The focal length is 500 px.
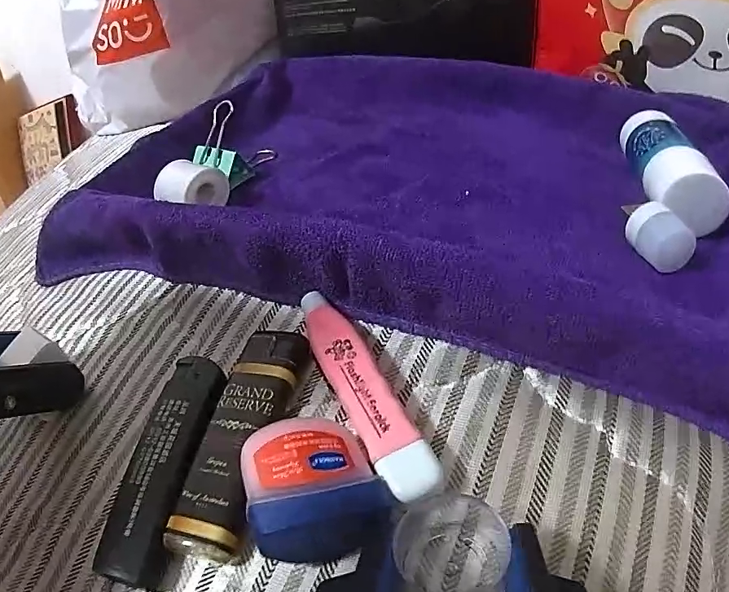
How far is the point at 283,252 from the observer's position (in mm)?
174

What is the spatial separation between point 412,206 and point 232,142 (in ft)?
0.514

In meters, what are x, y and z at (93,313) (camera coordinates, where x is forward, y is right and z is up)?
(0.224, -0.135, -0.001)

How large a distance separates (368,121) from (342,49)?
109 mm

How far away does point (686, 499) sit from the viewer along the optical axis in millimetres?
111

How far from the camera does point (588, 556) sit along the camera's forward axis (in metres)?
0.106

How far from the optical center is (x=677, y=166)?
0.598 ft

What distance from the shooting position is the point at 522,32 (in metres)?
0.313

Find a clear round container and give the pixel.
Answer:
[451, 557]

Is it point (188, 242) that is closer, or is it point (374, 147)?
point (188, 242)

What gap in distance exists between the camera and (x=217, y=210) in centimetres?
18.9

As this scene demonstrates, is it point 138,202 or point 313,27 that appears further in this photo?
point 313,27

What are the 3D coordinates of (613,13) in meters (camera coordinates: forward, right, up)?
(0.256, 0.143, 0.192)

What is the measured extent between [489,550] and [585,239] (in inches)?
5.44

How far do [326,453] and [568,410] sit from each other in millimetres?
75

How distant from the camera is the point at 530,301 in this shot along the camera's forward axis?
133mm

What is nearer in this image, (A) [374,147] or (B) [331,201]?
(B) [331,201]

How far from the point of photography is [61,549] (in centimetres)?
13.1
